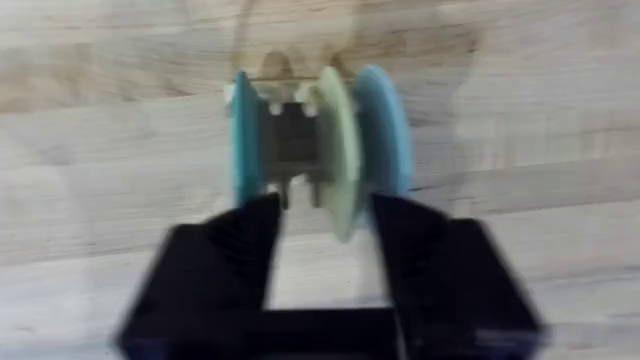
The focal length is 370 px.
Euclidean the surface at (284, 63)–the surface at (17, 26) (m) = 0.194
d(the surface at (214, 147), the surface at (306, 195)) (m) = 0.088
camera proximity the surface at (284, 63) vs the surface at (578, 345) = surface at (284, 63)
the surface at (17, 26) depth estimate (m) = 0.265
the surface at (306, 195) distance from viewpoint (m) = 0.325
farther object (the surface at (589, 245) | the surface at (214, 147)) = surface at (589, 245)
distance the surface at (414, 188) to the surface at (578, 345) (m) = 0.279
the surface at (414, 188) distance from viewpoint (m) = 0.326
